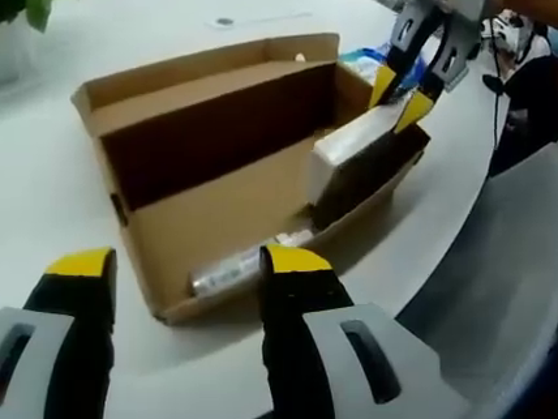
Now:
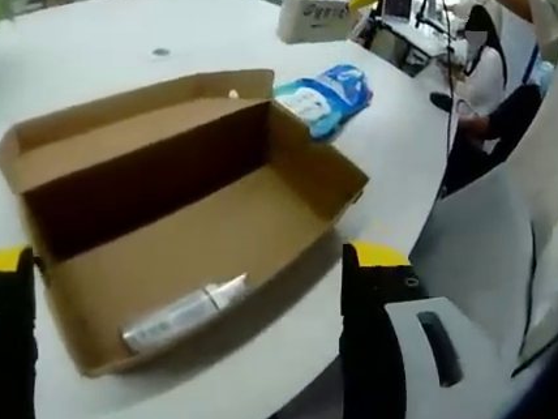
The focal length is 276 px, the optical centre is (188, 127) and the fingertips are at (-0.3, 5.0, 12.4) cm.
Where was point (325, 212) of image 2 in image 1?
[387, 171]
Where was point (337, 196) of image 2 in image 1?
[398, 155]
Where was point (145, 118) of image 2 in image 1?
[215, 77]
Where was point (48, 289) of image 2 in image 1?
[125, 228]
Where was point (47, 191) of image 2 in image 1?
[125, 135]
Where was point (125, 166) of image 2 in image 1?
[202, 114]
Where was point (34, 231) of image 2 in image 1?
[112, 174]
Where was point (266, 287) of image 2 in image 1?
[333, 240]
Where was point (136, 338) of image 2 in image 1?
[205, 285]
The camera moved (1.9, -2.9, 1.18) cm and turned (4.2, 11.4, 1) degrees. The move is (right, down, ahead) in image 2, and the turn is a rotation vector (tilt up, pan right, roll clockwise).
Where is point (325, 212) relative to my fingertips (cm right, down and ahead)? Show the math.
Match in image 1: (387, 171)
Lens distortion: too large to triangulate
Estimated depth ≈ 28.5 cm
Right of the camera ≈ 16.0 cm
Down from the camera ≈ 10.0 cm
Offset = (right, down, depth) − fingertips = (16.0, 10.0, 28.5) − (-0.3, 5.0, 12.4) = (16.3, 5.0, 16.1) cm
Between the fingers? no
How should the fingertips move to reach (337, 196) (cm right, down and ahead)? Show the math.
Match in image 1: (398, 155)
Lens distortion: too large to triangulate
Estimated depth ≈ 26.7 cm
Right of the camera ≈ 16.4 cm
Down from the camera ≈ 7.7 cm
Offset = (right, down, depth) − fingertips = (16.4, 7.7, 26.7) − (-0.3, 5.0, 12.4) = (16.7, 2.7, 14.3) cm
Between the fingers? no
